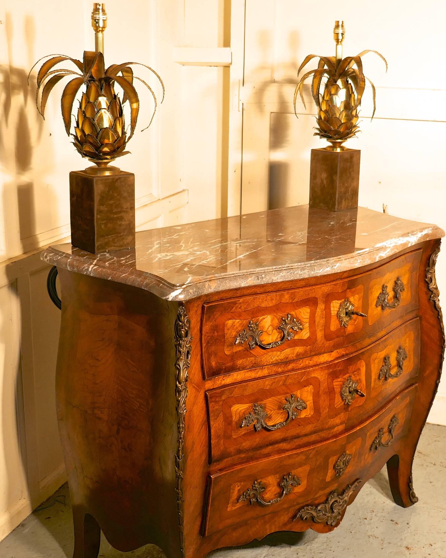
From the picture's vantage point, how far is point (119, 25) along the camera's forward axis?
2448mm

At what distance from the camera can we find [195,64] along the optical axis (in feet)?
9.65

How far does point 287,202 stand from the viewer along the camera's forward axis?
9.78ft

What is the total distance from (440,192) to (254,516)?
1.59 metres

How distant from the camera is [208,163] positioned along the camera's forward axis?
307 centimetres

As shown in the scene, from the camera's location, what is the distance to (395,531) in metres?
2.24

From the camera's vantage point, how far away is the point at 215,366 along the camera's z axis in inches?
64.8

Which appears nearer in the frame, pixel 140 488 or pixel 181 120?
pixel 140 488

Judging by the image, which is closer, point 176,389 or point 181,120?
point 176,389

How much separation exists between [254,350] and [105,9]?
97 centimetres

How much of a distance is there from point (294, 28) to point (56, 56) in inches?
51.4

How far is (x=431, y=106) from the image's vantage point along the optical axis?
2.71 m

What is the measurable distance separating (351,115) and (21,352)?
133 centimetres

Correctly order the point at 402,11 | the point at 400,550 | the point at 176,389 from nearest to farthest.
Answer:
the point at 176,389 → the point at 400,550 → the point at 402,11

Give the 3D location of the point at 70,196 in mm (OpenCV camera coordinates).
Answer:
(-392, -212, 1775)

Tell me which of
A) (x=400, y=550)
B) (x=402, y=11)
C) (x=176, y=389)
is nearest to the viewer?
(x=176, y=389)

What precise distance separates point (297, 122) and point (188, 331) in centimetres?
159

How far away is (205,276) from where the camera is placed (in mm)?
1566

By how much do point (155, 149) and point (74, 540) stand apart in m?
1.53

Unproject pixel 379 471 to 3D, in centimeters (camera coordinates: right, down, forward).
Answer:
(57, 70, 250)

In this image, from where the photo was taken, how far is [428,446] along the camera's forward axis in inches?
110

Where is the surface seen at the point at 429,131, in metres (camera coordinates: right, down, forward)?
(0.80, -0.58, 2.74)

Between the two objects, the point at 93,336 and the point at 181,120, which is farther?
the point at 181,120
